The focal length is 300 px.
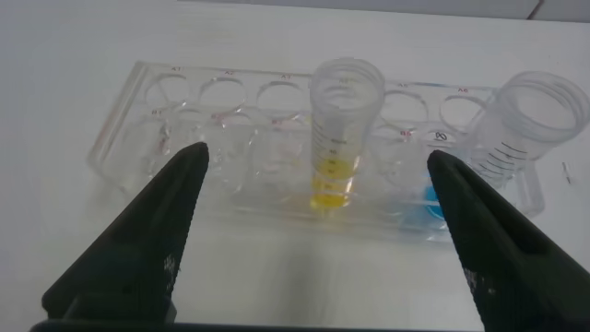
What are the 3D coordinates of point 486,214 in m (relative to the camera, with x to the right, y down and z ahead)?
(0.054, 0.013, 0.082)

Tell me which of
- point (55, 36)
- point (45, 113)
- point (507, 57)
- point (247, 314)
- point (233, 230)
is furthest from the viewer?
point (55, 36)

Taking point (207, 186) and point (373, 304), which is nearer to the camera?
point (373, 304)

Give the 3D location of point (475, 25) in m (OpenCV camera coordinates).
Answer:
(0.196, -0.155, 0.318)

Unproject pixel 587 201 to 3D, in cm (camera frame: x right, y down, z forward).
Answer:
(21.8, 2.4, 21.9)

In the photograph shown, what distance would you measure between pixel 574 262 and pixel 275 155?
18.8 cm

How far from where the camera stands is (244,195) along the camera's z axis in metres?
0.225

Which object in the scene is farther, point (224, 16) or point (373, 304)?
point (224, 16)

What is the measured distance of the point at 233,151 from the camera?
24.1 cm

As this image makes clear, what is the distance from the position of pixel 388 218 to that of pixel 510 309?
144 millimetres

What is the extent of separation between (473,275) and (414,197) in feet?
0.403

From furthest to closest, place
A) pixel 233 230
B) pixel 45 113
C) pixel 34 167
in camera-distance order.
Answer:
pixel 45 113 > pixel 34 167 > pixel 233 230

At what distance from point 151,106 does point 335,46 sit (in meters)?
0.189

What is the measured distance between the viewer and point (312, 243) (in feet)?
0.683

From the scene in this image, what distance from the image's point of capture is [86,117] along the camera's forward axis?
0.267m

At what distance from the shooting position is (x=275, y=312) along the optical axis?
188mm

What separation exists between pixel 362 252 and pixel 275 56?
0.207 metres

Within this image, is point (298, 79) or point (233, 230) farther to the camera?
point (298, 79)

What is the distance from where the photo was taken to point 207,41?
315 mm

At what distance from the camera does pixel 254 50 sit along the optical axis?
0.307 meters

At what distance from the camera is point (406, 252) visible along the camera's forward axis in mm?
204

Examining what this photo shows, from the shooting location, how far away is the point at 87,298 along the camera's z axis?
0.060 metres

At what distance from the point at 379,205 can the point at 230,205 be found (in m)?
0.109
